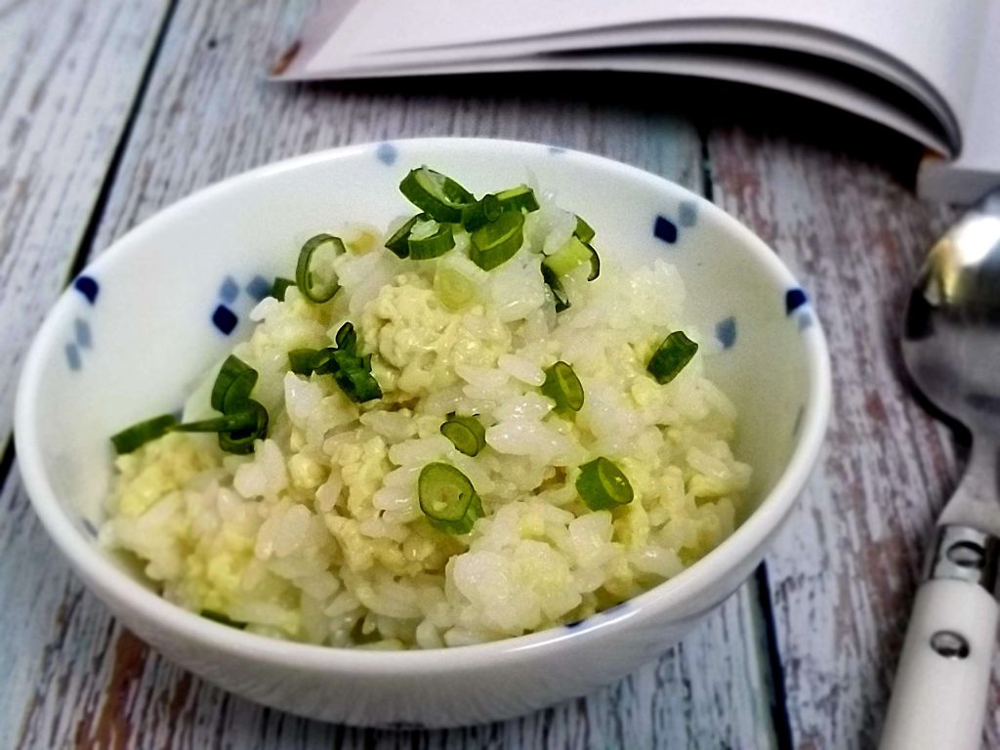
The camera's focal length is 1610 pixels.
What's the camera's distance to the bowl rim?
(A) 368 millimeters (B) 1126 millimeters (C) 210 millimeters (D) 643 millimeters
C
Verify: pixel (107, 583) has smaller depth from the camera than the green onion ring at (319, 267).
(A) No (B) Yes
B
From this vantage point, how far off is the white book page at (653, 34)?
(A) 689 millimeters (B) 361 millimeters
B
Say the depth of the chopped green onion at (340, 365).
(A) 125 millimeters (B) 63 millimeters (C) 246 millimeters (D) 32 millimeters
C
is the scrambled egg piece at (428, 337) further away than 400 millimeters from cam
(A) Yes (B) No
B
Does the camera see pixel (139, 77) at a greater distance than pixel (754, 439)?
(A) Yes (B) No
A
